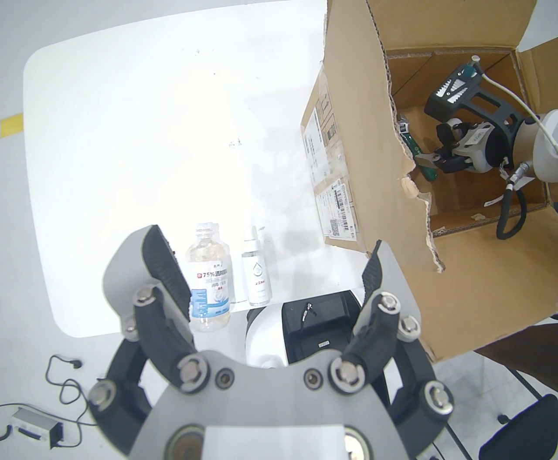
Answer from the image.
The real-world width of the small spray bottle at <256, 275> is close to 3.8 centimetres.
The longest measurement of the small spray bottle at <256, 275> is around 14.5 centimetres.
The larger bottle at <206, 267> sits 33.2 centimetres from the camera.
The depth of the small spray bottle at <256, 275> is 35.9 centimetres.
